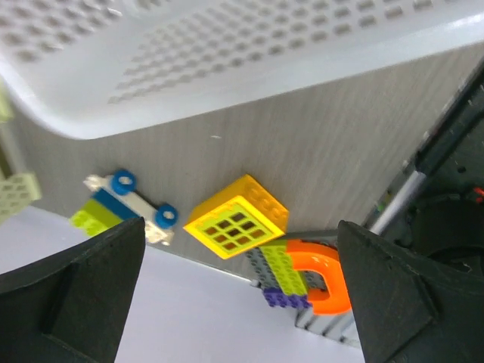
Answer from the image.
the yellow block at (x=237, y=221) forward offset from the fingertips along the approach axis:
103 mm.
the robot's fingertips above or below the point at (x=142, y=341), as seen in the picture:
Above.
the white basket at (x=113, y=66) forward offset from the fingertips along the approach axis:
116 mm.
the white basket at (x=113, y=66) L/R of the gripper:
Left.
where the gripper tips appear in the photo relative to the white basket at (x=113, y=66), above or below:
Below.
